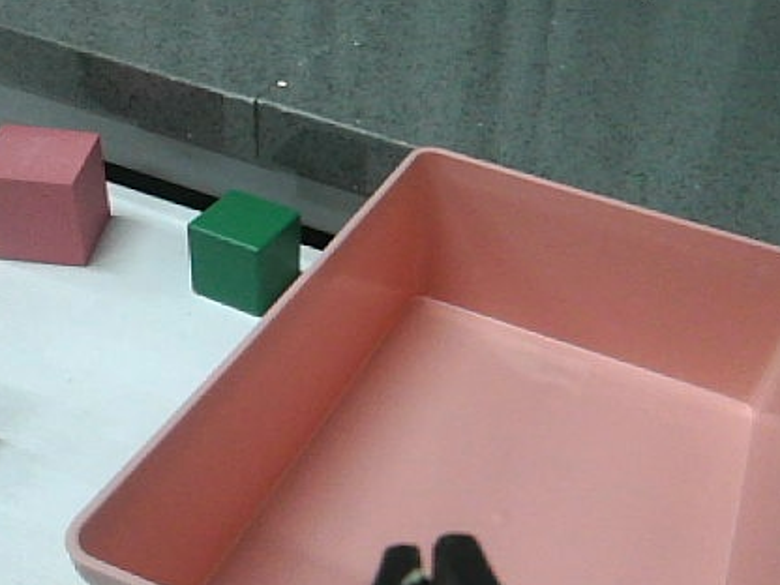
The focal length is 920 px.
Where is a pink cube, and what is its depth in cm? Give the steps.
Position in the image: (38, 179)
Edges: (39, 128), (39, 261)
Apparent span = 261 - 128 = 133 px
Real span ≈ 8.2 cm
Depth = focal length · real span / apparent span = 920 · 8.2 / 133 = 56.7 cm
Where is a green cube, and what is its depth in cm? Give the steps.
Position in the image: (246, 239)
Edges: (223, 303), (261, 199)
Apparent span = √((261 - 223)² + (303 - 199)²) = 111 px
Real span ≈ 6.7 cm
Depth = focal length · real span / apparent span = 920 · 6.7 / 111 = 55.5 cm
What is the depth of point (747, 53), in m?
0.707
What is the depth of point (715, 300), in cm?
50.8
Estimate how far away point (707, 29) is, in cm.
73.3
